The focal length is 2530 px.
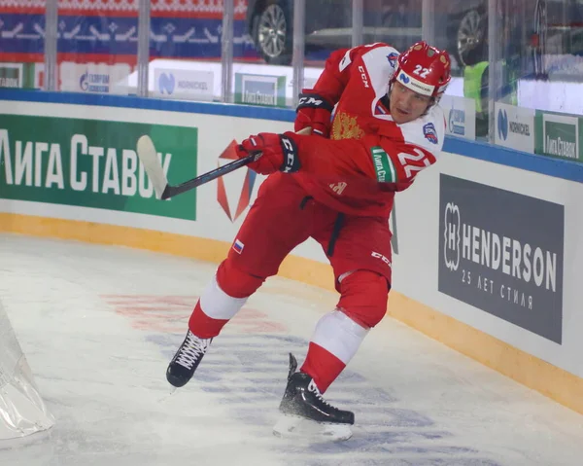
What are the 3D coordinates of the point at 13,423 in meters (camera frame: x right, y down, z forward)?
(-0.92, 0.63, 8.32)

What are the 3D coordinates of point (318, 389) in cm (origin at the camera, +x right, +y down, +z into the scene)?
(9, 52, 841)

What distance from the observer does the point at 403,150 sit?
8.10m

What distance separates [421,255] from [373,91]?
144 inches

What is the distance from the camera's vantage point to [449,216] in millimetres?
11719

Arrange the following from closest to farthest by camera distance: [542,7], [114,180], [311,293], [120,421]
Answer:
[120,421] → [542,7] → [311,293] → [114,180]

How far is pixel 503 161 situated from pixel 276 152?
8.99ft

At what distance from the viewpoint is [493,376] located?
1059 cm

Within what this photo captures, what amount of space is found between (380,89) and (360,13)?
5.75 meters

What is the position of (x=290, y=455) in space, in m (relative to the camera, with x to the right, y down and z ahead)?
(0.00, 0.72, 8.21)

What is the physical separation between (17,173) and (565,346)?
342 inches

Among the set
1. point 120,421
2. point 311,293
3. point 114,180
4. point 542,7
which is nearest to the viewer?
point 120,421

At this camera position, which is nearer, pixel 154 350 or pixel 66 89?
pixel 154 350

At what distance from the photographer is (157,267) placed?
1542cm

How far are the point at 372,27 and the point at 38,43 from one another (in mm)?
4422

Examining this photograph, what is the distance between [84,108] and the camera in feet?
56.6

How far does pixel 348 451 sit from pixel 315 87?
4.98 ft

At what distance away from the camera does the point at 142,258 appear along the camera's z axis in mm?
16031

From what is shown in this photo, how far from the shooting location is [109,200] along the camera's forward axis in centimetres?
1712

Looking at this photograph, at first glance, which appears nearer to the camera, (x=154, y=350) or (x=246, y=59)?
(x=154, y=350)

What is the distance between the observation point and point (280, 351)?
11.3 metres

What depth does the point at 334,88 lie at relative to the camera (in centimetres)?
909

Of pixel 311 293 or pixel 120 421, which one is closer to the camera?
pixel 120 421
